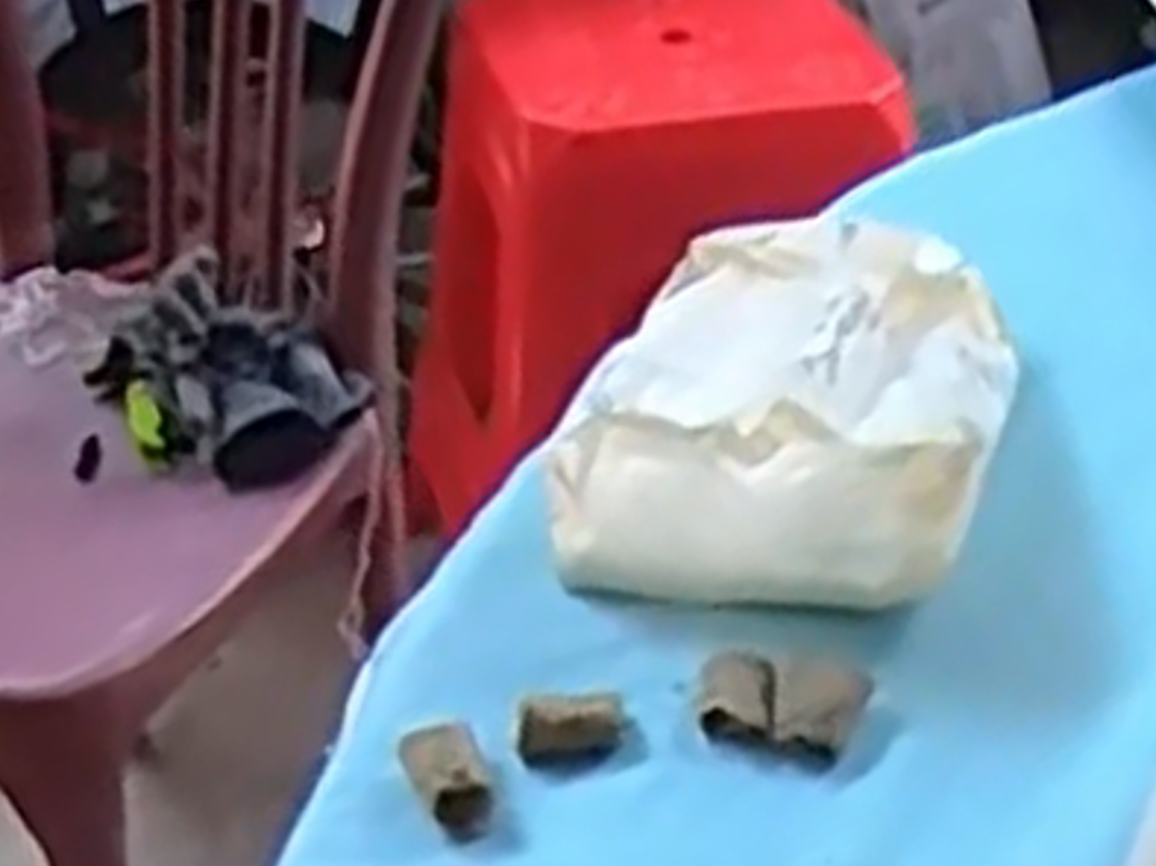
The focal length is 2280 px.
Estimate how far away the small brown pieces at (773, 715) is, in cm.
51.5
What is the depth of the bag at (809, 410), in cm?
58.9
